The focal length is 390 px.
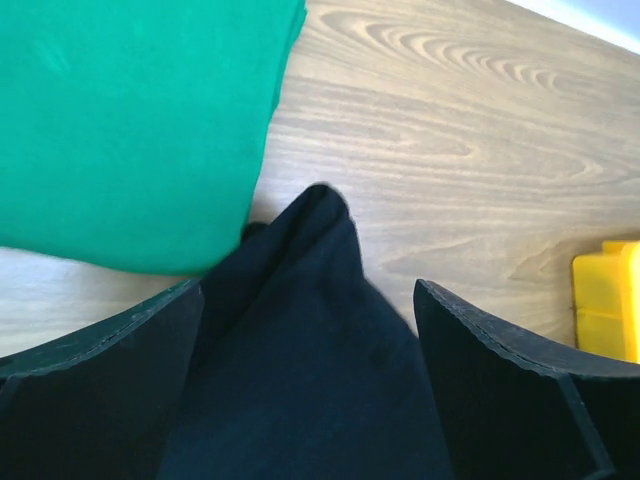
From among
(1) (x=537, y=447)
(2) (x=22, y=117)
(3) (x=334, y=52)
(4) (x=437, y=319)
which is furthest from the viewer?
(3) (x=334, y=52)

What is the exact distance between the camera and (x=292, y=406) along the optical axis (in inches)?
9.69

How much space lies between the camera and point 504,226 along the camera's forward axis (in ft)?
1.105

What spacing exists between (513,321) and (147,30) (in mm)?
344

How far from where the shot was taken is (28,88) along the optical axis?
6.99 inches

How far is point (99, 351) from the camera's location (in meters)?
0.083

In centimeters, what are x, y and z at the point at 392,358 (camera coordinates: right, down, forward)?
(4.9, 8.0, 27.7)

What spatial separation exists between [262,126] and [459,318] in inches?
6.06

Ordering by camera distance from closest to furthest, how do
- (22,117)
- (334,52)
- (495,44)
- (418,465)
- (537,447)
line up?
(537,447) → (22,117) → (334,52) → (418,465) → (495,44)

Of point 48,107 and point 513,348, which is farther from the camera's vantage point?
point 48,107

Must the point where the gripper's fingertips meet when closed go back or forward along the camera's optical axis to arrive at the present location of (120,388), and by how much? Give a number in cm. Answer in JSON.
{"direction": "back", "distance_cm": 5.8}

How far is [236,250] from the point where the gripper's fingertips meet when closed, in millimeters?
73

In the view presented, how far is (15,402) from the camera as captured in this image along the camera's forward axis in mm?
61

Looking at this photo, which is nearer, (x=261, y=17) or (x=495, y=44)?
(x=261, y=17)

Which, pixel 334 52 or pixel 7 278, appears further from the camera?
pixel 334 52

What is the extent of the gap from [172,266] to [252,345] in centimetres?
6.7

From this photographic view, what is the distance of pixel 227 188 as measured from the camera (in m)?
0.206

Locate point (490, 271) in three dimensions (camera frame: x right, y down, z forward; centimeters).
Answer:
(14.2, 2.2, 33.1)

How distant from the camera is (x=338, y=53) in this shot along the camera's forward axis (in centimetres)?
26.8

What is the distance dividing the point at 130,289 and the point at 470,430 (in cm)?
18.8

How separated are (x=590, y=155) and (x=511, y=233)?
0.449ft

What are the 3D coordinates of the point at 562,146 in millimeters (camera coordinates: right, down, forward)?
(227, -94, 367)

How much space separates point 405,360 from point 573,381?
0.233 m

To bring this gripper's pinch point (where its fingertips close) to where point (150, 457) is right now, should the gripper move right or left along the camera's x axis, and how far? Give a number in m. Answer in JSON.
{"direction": "left", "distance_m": 0.042}

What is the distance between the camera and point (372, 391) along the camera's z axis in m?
0.272

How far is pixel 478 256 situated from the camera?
12.79 inches

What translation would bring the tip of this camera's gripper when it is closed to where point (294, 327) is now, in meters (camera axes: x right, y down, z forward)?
(-0.012, 0.034, 0.092)
